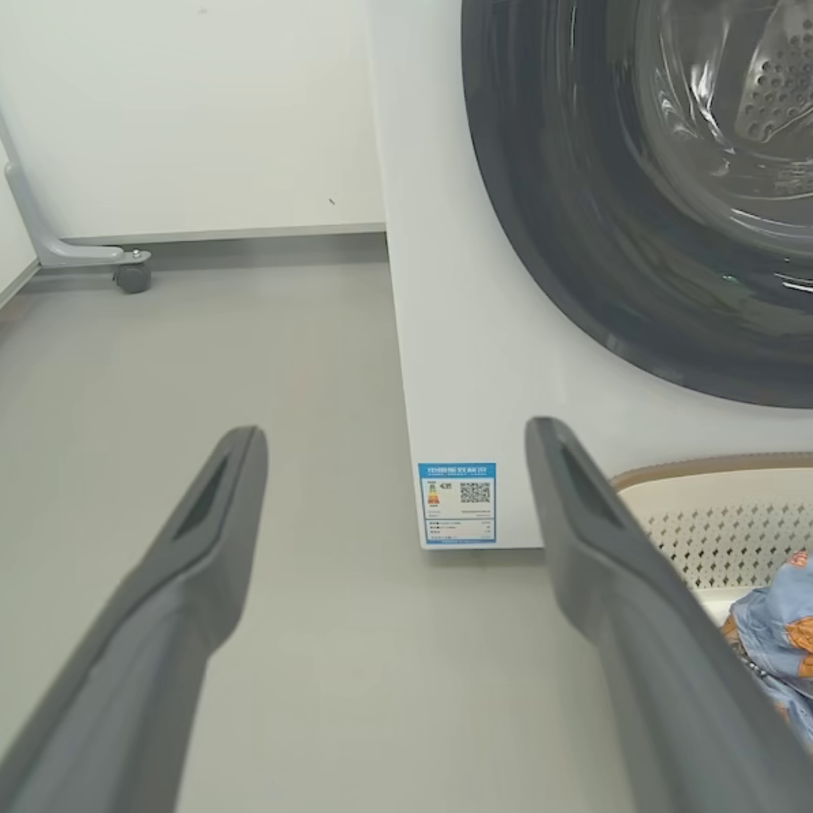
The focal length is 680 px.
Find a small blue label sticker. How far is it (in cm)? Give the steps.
Pixel: (456, 484)
Edge pixels: (421, 504), (495, 504)
Size in the image = 495 - 421 = 74 px
Actual size ≈ 6.2 cm
Depth = focal length · actual size / size in the image = 680 · 6.2 / 74 = 57.0 cm
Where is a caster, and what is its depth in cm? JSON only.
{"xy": [130, 275], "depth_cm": 107.6}
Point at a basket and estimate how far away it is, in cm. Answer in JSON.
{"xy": [753, 507], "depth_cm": 53.2}
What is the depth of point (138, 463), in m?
0.759
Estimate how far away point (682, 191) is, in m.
0.419
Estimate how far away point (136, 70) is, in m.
0.924
